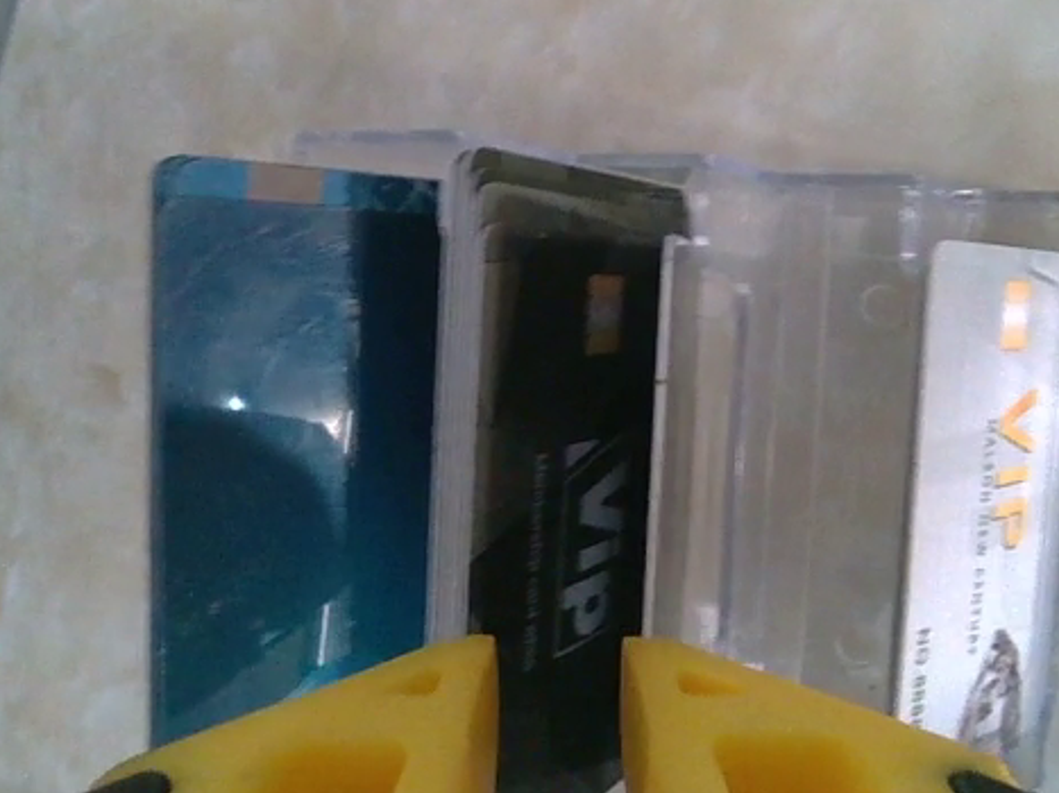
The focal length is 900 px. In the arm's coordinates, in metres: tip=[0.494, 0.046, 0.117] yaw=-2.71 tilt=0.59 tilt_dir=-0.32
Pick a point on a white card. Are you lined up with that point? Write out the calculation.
White card: at (992, 472)
Where the gripper would land: (665, 588)
Offset right in the picture ≈ 0.041 m
Offset up in the picture ≈ 0.014 m
Picture right, in the arm's axes = (cos(yaw), sin(yaw)) = (cos(-2.71), sin(-2.71)) = (-0.908, -0.418)
Picture up, in the arm's axes = (-sin(yaw), cos(yaw)) = (0.418, -0.908)
Move = offset right × picture right + offset up × picture up = 0.041 × (-0.908, -0.418) + 0.014 × (0.418, -0.908) = (-0.031, -0.030) m
Goal = tip + move = (0.494, 0.046) + (-0.031, -0.030) = (0.463, 0.016) m
Distance to move = √((-0.031)² + (-0.030)²) = 0.043 m
Lined up (within 0.02 m)? 0.043 ≥ 0.02, so no
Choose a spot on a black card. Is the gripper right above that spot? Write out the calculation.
Black card: at (556, 472)
Where the gripper would land: (665, 588)
Offset right in the picture ≈ -0.009 m
Offset up in the picture ≈ 0.019 m
Picture right, in the arm's axes = (cos(yaw), sin(yaw)) = (cos(-2.71), sin(-2.71)) = (-0.908, -0.418)
Picture up, in the arm's axes = (-sin(yaw), cos(yaw)) = (0.418, -0.908)
Move = offset right × picture right + offset up × picture up = -0.009 × (-0.908, -0.418) + 0.019 × (0.418, -0.908) = (0.016, -0.013) m
Goal = tip + move = (0.494, 0.046) + (0.016, -0.013) = (0.510, 0.033) m
Distance to move = √(0.016² + (-0.013)²) = 0.021 m
Lined up (within 0.02 m)? 0.021 ≥ 0.02, so no
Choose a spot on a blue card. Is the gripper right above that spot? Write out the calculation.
Blue card: at (295, 449)
Where the gripper would land: (665, 588)
Offset right in the picture ≈ -0.032 m
Offset up in the picture ≈ 0.023 m
Picture right, in the arm's axes = (cos(yaw), sin(yaw)) = (cos(-2.71), sin(-2.71)) = (-0.908, -0.418)
Picture up, in the arm's axes = (-sin(yaw), cos(yaw)) = (0.418, -0.908)
Move = offset right × picture right + offset up × picture up = -0.032 × (-0.908, -0.418) + 0.023 × (0.418, -0.908) = (0.039, -0.008) m
Goal = tip + move = (0.494, 0.046) + (0.039, -0.008) = (0.533, 0.038) m
Distance to move = √(0.039² + (-0.008)²) = 0.040 m
Lined up (within 0.02 m)? 0.040 ≥ 0.02, so no
